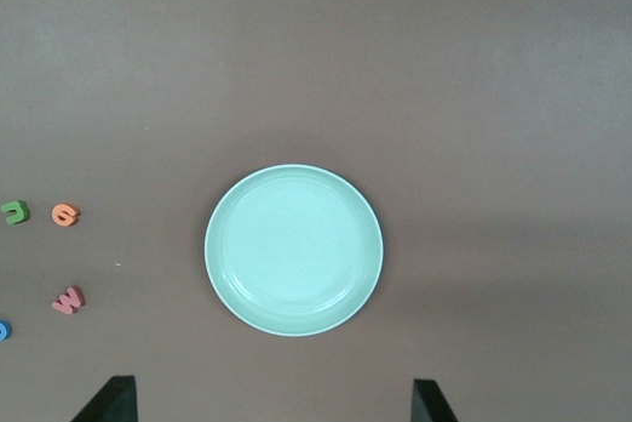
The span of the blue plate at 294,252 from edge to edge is 19.8 centimetres.
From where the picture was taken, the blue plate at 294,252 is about 54.1 centimetres away.
